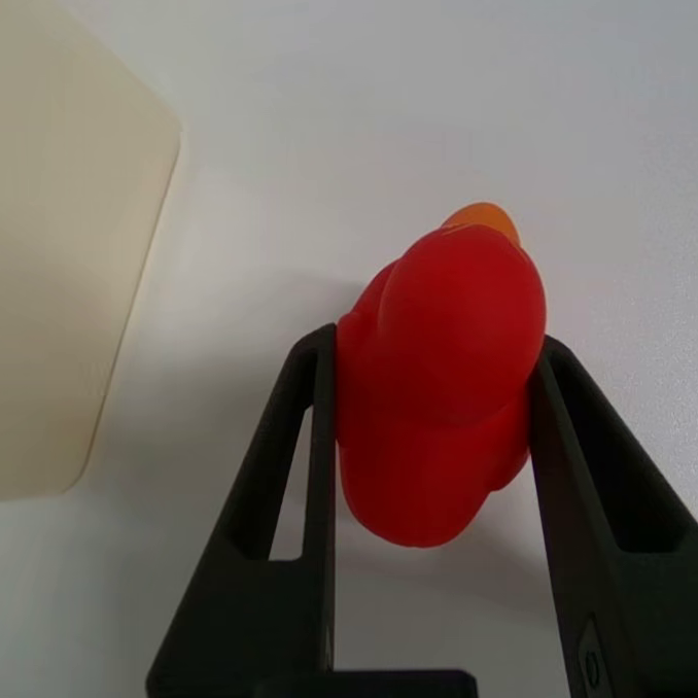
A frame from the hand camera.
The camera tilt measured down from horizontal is 67°.
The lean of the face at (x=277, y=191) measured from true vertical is 90°.
